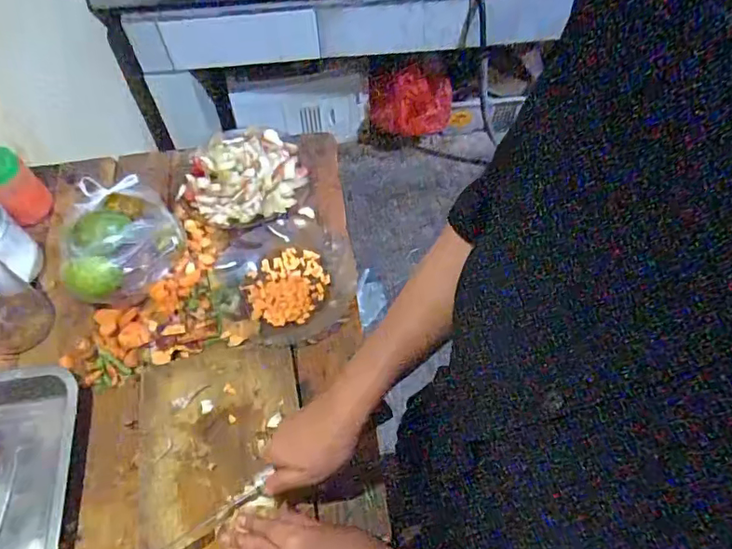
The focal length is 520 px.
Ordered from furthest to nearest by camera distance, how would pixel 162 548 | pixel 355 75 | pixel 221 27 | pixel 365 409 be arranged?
1. pixel 355 75
2. pixel 221 27
3. pixel 162 548
4. pixel 365 409

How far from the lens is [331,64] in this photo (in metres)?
1.580

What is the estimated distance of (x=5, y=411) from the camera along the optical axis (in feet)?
1.961

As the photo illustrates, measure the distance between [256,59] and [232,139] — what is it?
2.500 feet

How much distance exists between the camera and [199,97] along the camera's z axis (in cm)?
157.7

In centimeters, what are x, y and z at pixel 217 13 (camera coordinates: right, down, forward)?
(-37.7, -66.3, 131.8)

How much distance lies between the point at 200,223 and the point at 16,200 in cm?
24.6

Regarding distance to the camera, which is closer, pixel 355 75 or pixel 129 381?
pixel 129 381

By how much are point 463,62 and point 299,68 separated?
524 millimetres

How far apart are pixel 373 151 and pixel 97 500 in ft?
4.740

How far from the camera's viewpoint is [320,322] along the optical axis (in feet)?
2.139

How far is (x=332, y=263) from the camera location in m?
0.696

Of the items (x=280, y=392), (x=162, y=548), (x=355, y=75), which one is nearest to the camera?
(x=162, y=548)

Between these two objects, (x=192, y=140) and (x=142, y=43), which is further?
(x=192, y=140)

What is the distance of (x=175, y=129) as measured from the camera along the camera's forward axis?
1.744m

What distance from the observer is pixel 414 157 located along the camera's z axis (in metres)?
1.813

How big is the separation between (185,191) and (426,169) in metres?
1.203

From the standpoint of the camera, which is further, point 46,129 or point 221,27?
point 46,129

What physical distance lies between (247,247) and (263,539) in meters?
0.370

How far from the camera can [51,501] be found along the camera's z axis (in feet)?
1.852

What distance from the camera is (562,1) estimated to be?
1432mm

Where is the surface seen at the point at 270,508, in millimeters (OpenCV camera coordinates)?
(-91, 224, 496)

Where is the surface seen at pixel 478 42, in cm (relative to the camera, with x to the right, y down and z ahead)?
(31.2, -64.6, 144.4)
